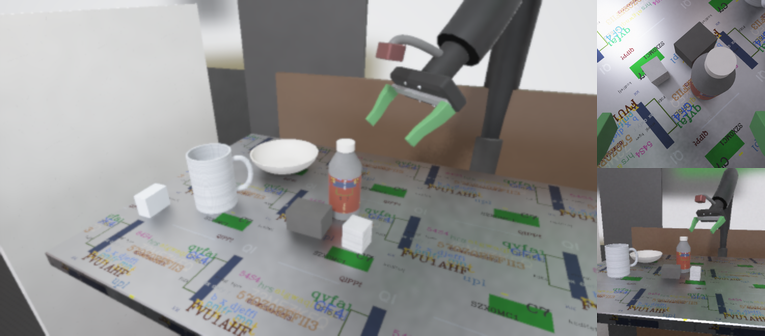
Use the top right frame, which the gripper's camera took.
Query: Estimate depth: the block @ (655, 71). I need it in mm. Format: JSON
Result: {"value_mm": 240}
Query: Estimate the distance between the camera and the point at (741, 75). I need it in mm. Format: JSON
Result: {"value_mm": 272}
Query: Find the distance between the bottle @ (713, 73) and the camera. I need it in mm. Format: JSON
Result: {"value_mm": 135}
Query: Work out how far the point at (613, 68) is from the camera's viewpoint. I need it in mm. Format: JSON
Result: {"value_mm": 288}
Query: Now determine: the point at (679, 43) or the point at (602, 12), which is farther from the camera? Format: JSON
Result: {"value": "point at (602, 12)"}
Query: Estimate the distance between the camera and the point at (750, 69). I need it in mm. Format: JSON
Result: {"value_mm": 274}
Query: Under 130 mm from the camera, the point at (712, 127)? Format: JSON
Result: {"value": false}
